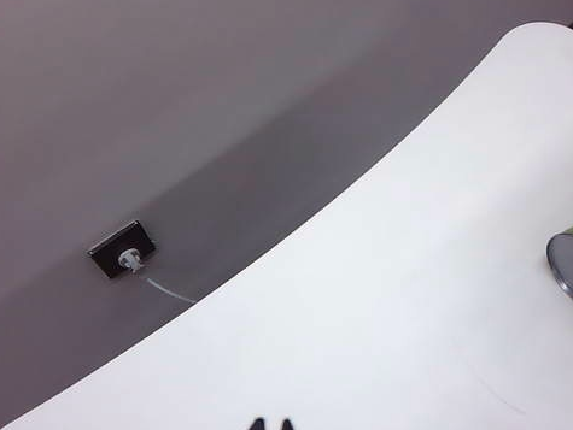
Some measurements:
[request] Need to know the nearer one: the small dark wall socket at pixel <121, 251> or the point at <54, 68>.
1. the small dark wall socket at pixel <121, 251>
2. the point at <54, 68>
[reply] 2.
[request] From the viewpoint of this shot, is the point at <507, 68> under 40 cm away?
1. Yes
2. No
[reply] 2.
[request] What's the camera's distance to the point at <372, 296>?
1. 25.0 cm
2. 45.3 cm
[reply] 2.
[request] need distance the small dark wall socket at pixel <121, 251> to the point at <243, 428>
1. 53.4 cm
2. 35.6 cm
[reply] 1.
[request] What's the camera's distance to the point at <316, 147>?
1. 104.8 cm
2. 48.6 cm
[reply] 1.
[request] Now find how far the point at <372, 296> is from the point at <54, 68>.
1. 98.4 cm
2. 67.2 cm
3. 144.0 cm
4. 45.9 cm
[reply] 4.
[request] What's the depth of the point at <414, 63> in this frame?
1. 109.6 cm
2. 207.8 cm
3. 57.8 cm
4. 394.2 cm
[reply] 1.
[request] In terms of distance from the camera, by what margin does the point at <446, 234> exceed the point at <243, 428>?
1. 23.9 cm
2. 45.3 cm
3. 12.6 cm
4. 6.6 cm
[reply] 4.
